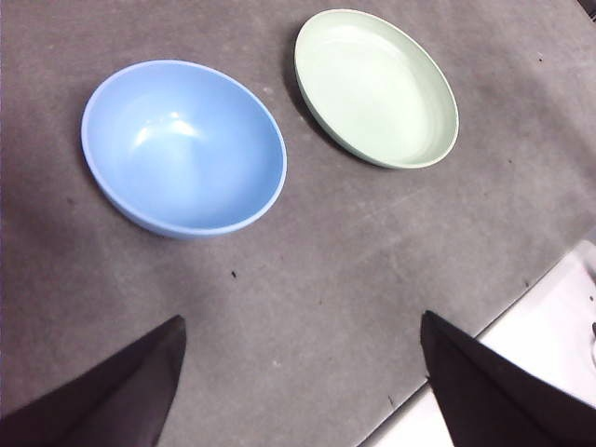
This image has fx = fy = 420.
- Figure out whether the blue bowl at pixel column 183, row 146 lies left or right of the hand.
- Going by the photo, left.
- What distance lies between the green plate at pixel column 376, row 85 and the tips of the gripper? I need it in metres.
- Roughly 0.407 m.
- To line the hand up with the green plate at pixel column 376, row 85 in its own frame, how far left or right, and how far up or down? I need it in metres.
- It's 0.080 m right and 0.051 m up.
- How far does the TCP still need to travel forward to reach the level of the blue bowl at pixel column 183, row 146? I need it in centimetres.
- Around 23.4 cm forward.
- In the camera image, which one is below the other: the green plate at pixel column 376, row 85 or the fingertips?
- In the camera image, the fingertips are below the green plate at pixel column 376, row 85.
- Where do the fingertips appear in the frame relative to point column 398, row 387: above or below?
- In the frame, the fingertips are above point column 398, row 387.
